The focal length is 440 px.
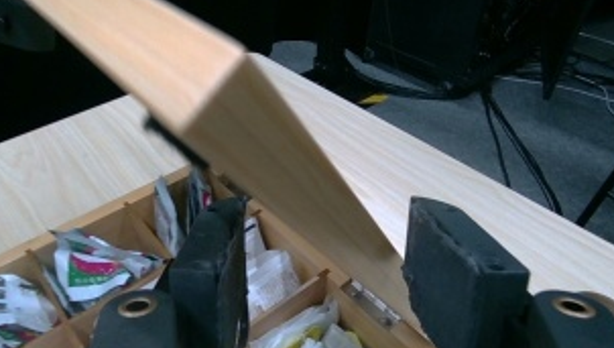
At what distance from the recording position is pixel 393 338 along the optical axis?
243mm

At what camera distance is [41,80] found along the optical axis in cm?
92.6

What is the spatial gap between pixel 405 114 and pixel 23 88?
1.259 m

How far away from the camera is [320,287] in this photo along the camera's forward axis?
0.272 metres

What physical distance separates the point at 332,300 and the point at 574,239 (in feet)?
0.841

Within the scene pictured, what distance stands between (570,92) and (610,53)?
373mm

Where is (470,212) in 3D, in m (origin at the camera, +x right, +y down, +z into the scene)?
(0.154, 0.037, 0.423)

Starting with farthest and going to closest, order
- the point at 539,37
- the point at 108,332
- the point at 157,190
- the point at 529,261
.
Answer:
the point at 539,37 → the point at 529,261 → the point at 157,190 → the point at 108,332

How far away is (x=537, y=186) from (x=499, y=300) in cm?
151.0

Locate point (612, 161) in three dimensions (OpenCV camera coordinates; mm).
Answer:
(1016, -38, 1511)

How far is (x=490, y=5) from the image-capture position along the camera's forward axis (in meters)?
1.624

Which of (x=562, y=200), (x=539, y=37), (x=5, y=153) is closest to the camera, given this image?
(x=5, y=153)

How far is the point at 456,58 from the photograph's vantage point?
168.5 centimetres

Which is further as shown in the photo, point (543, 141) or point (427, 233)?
point (543, 141)

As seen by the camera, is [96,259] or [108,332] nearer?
[108,332]

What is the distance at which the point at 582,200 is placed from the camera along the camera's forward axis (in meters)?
1.366

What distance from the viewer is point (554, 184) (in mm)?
1420

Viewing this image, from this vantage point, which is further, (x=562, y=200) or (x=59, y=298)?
(x=562, y=200)

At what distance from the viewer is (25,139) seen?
50.0 cm

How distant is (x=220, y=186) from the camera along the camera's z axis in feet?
1.117

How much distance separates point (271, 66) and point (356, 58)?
1.325 m

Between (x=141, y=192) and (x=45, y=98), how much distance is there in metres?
0.787

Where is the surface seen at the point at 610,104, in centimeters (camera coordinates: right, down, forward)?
(118.6, -26.8, 179.0)
